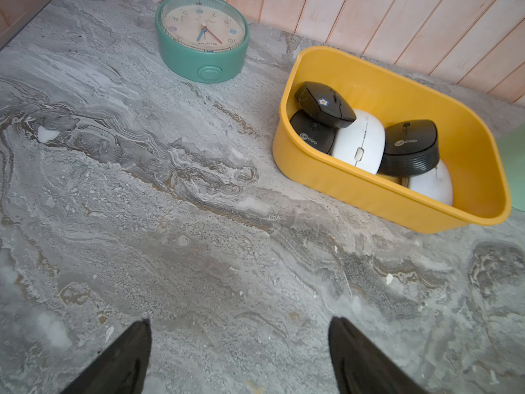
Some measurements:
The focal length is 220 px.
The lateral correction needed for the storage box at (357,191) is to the right.
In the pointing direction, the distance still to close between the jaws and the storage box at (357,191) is 144 millimetres.
